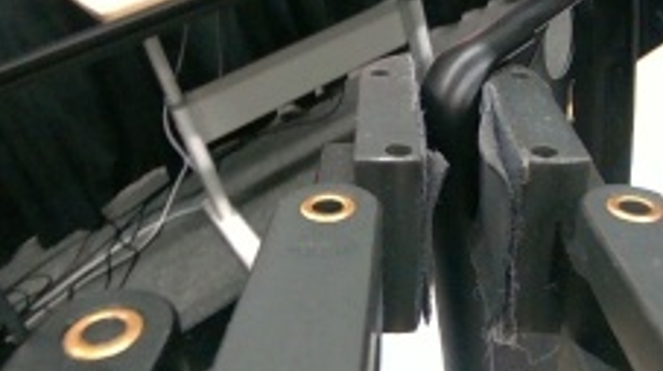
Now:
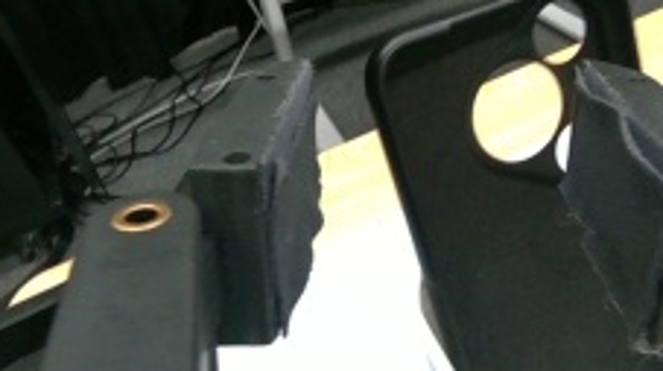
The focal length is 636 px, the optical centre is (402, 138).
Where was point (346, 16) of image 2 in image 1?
[271, 141]
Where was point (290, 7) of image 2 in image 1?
[215, 143]
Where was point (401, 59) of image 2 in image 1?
moved
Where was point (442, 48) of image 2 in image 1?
moved
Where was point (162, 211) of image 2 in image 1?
on the gripper
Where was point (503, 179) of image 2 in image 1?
moved
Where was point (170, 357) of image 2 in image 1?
on the gripper
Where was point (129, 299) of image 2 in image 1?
on the gripper
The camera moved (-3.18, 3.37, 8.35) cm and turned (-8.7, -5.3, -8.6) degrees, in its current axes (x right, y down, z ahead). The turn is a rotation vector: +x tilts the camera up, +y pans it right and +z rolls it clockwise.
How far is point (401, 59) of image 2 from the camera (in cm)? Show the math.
Same point in image 1: it moved, so can't triangulate
Estimated depth ≈ 15.6 cm
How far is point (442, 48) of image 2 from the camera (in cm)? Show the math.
Same point in image 1: it moved, so can't triangulate
Estimated depth ≈ 16.0 cm
